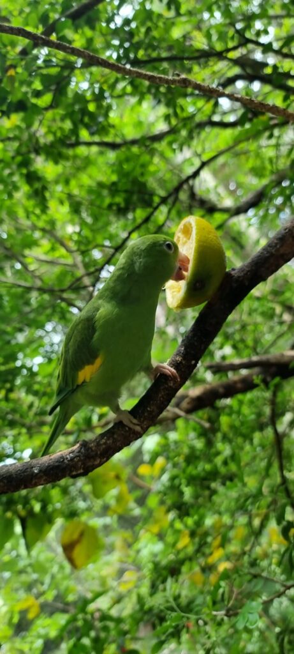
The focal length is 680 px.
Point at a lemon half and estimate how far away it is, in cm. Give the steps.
Position in the image: (199, 264)
Opposite edges: (190, 306), (203, 218)
Apparent size = √((203 - 190)² + (306 - 218)²) = 89 px
True size ≈ 7.2 cm
Depth = focal length × true size / apparent size = 680 × 7.2 / 89 = 55.0 cm
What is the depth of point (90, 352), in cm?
58.9
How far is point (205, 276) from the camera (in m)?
0.543
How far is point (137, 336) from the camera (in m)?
0.583
